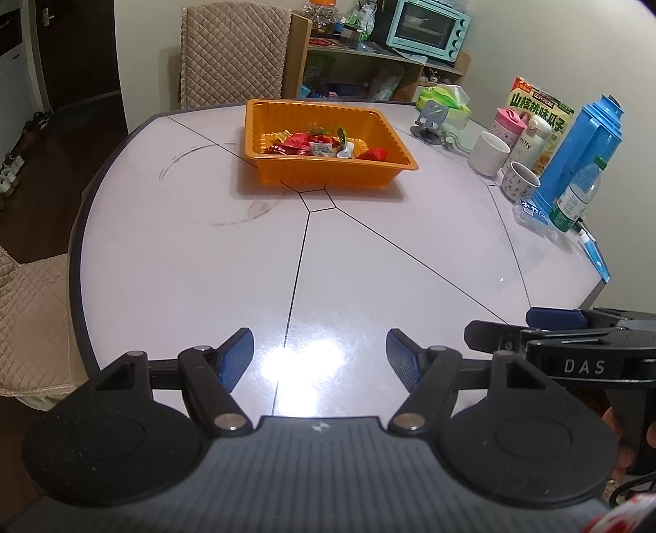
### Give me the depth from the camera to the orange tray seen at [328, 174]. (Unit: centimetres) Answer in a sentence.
The orange tray seen at [328, 174] is at a depth of 47.3 cm.

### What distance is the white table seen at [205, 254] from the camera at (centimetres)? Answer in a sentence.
The distance from the camera to the white table seen at [205, 254] comes out to 37.2 cm.

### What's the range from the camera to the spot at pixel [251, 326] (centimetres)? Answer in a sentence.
Seen from the camera, the spot at pixel [251, 326] lies at a depth of 32.7 cm.

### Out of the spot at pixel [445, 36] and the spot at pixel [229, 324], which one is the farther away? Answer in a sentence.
From the camera's viewpoint, the farther of the spot at pixel [445, 36] and the spot at pixel [229, 324] is the spot at pixel [445, 36].

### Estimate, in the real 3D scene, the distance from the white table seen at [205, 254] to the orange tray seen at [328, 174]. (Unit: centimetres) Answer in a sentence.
Taking depth into account, the white table seen at [205, 254] and the orange tray seen at [328, 174] are 22.8 cm apart.

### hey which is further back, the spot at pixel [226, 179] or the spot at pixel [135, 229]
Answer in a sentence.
Of the spot at pixel [226, 179] and the spot at pixel [135, 229], the one farther from the camera is the spot at pixel [226, 179].

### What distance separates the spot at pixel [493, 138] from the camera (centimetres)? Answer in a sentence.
The spot at pixel [493, 138] lies at roughly 61.8 cm from the camera.

